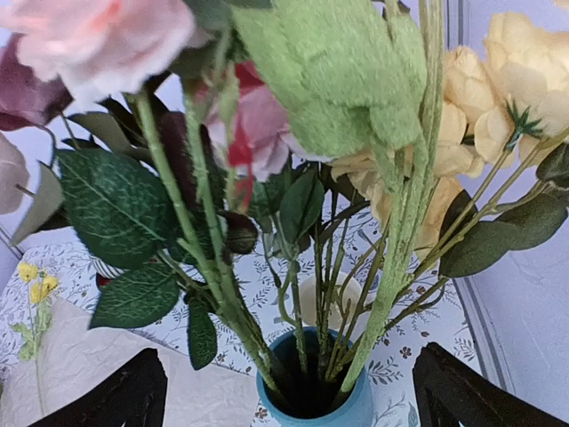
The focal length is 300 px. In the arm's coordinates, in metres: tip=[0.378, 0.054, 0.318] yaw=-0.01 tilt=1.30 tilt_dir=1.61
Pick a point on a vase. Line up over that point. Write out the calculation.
Vase: pixel (358, 404)
Going straight down, the gripper lands at: (319, 415)
Error right in the picture ≈ 0.026 m
Error up in the picture ≈ 0.008 m
Picture right, in the arm's axes = (cos(yaw), sin(yaw)) = (cos(-0.01), sin(-0.01)) = (1.000, -0.010)
Picture up, in the arm's axes = (-sin(yaw), cos(yaw)) = (0.010, 1.000)
Move = error right × picture right + error up × picture up = 0.026 × (1.000, -0.010) + 0.008 × (0.010, 1.000) = (0.026, 0.008) m
Goal = tip + move = (0.378, 0.054) + (0.026, 0.008) = (0.404, 0.062) m
Length of the move = √(0.026² + 0.008²) = 0.027 m
Already lined up (within 0.02 m)? 0.027 ≥ 0.02, so no
